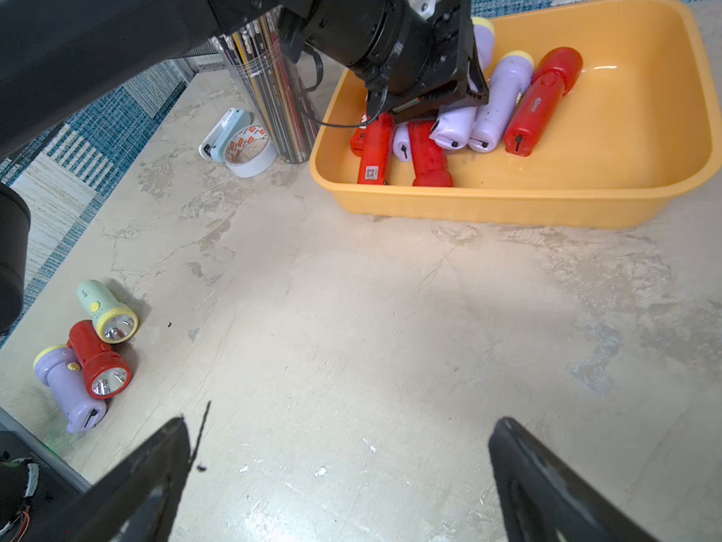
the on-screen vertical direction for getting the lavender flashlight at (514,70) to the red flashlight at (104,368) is down
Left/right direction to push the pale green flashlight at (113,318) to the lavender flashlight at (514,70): right.
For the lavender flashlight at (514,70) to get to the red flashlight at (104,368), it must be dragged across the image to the left.
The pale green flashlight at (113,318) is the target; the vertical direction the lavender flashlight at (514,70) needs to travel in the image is down.
